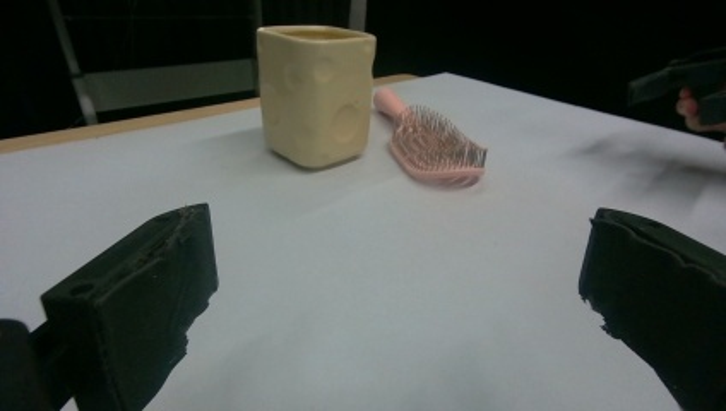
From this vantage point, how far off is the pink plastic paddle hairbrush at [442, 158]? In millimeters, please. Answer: 357 millimeters
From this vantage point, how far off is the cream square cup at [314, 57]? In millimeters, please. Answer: 280 millimeters
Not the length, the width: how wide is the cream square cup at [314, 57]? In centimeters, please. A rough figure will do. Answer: 10 centimeters
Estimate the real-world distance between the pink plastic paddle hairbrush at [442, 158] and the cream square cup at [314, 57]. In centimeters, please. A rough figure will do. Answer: 15 centimeters
